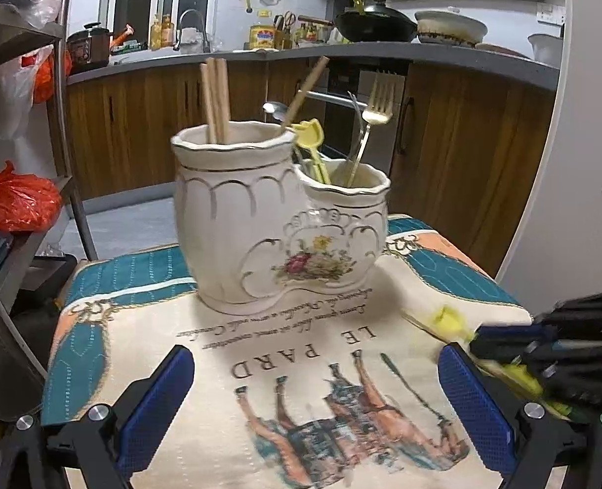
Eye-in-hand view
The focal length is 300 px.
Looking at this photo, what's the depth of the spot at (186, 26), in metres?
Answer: 1.507 m, roughly.
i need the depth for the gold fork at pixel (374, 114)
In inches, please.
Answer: It's about 10.6 in away.
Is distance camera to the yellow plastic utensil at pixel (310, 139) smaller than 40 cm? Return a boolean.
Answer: true
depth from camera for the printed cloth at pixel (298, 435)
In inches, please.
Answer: Around 5.9 in.
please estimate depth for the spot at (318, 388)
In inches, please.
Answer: 7.0 in, roughly.
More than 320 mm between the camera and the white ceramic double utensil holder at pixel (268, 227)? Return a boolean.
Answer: false
